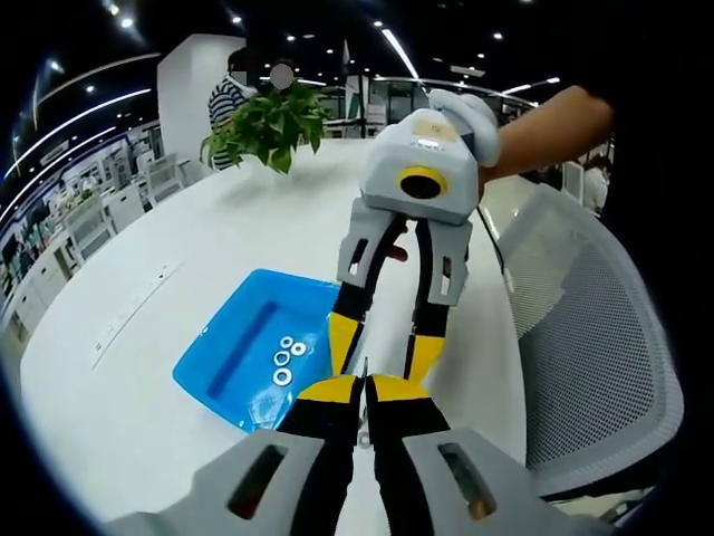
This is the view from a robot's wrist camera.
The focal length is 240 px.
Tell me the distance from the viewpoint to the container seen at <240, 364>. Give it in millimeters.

218 mm

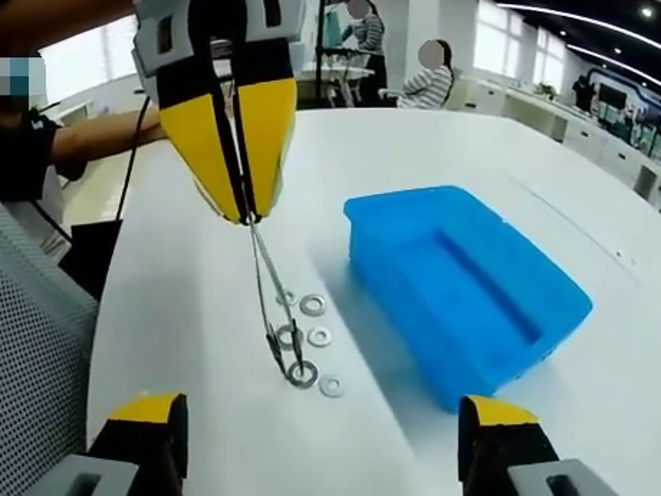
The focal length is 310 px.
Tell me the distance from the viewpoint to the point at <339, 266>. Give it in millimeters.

250 mm

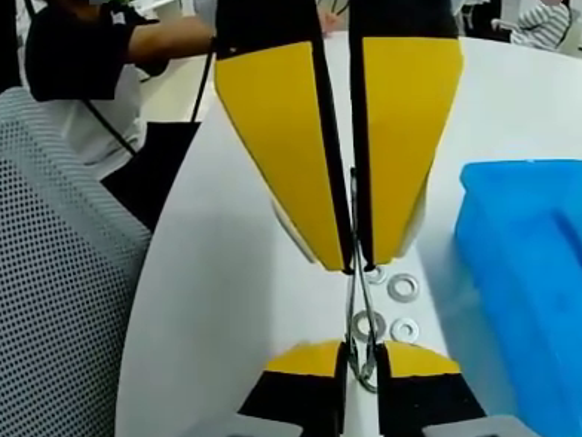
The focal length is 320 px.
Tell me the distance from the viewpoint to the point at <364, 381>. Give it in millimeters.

136 mm

